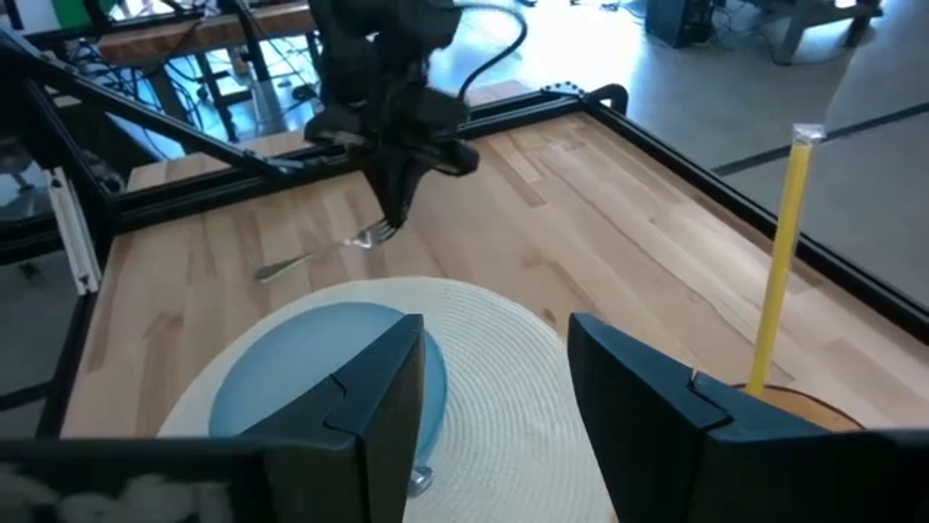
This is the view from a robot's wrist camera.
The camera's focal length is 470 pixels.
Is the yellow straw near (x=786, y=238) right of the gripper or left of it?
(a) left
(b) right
b
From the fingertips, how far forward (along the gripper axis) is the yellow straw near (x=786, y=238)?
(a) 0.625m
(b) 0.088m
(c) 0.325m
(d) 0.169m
b
